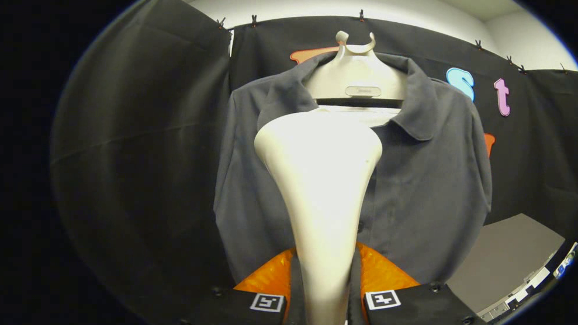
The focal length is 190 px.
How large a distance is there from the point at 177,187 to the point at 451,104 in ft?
2.51

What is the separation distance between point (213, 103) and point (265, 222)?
25.98 inches

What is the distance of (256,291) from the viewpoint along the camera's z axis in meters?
0.08

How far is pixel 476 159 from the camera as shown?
19.4cm

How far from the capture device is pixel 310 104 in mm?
231

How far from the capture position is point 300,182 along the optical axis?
12.2cm

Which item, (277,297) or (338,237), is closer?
(277,297)

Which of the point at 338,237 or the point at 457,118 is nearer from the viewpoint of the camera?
the point at 338,237

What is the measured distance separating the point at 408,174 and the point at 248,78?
836 mm

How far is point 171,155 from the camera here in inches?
21.33

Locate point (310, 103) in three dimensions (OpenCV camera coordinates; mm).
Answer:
(25, -86, 230)

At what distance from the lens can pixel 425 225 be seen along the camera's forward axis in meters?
0.23

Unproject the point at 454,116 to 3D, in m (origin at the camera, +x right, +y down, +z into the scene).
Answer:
(0.261, -0.090, 0.205)

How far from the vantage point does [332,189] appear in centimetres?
11.6

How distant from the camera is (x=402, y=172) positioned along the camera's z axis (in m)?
0.23

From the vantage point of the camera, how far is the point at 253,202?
10.51 inches

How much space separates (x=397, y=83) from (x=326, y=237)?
272 millimetres

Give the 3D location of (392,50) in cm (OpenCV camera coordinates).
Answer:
(46.8, -64.3, 65.6)

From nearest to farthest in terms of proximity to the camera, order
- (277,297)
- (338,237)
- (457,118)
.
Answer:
1. (277,297)
2. (338,237)
3. (457,118)

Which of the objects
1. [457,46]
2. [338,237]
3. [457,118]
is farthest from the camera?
[457,46]

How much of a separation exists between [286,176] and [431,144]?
8.91 inches

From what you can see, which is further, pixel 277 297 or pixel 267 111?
pixel 267 111

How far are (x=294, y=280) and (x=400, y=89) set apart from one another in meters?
0.30
